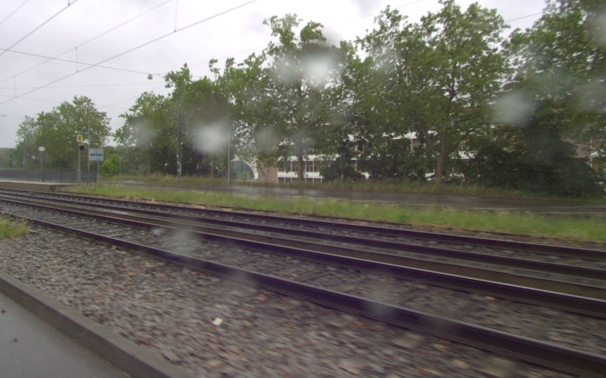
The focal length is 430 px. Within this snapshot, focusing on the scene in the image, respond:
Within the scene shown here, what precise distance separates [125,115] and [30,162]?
39608mm

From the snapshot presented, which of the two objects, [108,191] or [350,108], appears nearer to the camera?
[108,191]

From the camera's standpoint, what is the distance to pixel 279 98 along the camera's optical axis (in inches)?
1374

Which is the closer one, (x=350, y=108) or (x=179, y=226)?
(x=179, y=226)

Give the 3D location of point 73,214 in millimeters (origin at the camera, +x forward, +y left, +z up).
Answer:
(12546, 6839, -747)

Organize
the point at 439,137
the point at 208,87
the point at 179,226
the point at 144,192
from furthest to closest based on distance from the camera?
1. the point at 208,87
2. the point at 439,137
3. the point at 144,192
4. the point at 179,226

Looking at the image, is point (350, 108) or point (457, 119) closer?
point (457, 119)

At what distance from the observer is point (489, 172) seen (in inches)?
1060

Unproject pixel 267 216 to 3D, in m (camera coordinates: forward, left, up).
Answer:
(11.58, 0.97, -0.73)

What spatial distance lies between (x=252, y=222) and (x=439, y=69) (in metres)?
20.0

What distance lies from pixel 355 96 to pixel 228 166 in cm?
2298

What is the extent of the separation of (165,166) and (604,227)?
53.0 metres

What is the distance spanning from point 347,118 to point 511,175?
14566mm

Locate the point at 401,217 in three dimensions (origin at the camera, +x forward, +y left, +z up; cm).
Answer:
(1079, -241, -68)

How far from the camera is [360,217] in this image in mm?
11332

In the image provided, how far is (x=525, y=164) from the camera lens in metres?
25.8

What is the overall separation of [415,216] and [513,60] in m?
19.0

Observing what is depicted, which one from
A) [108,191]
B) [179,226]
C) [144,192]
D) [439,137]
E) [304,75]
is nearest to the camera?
[179,226]

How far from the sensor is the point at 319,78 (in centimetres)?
3763

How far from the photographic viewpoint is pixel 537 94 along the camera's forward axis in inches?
788

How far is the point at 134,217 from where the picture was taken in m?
11.3

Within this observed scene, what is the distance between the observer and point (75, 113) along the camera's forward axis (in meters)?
63.0

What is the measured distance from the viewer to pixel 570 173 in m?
25.2
